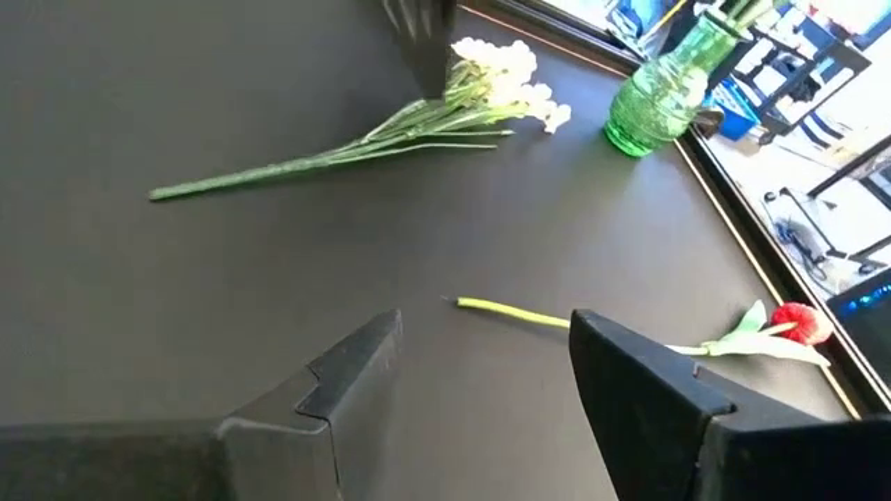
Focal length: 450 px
Query: How much distance separates the camera from the red tulip?
(A) 0.209 m
(B) 0.352 m
Result: (B)
Query: Sideways move to line up with the red tulip, please.
(A) right by 0.269 m
(B) left by 0.269 m
Result: (A)
Query: how much sideways and how much vertical for the gripper to target the leaf located at column 749, row 345
(A) right by 0.199 m, up by 0.121 m
(B) left by 0.199 m, down by 0.121 m
(C) left by 0.199 m, up by 0.121 m
(D) right by 0.199 m, down by 0.121 m
Result: (D)
Query: What's the forward offset of the leaf located at column 749, row 345 from the fingertips along the tool axis?
(A) 0.383 m
(B) 0.182 m
Result: (B)
Query: Homework: given the wrist camera view, must the robot's hand move up or down to point directly at the red tulip?
(A) down
(B) up
Result: (A)
